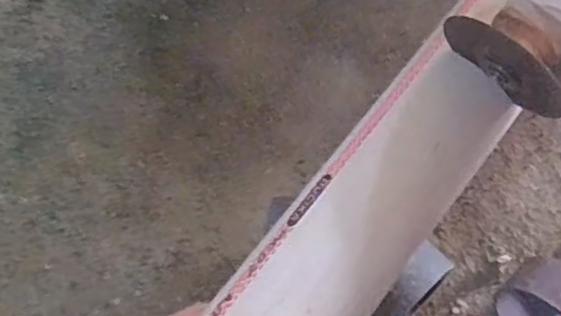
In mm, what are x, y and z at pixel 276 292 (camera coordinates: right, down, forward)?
(1, 80, 402)

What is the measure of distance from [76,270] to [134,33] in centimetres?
24.3

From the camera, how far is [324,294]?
0.40m

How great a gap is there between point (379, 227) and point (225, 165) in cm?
25.8

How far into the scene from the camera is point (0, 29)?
28.99 inches

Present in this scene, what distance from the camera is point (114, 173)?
65.9cm

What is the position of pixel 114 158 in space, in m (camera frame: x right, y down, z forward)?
(-0.154, -0.003, 0.664)

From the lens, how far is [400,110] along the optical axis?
412 mm

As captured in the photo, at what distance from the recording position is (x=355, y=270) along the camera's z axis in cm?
40.4

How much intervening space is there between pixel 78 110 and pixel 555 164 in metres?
0.47

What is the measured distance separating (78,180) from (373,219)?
35.7cm

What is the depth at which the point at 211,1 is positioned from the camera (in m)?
0.70

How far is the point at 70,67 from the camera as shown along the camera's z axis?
0.71 metres

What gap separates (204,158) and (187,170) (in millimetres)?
19

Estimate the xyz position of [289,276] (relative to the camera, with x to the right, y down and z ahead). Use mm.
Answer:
(8, 71, 401)

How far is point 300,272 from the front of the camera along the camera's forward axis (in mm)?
400

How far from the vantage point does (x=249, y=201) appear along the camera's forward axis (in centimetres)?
62.5
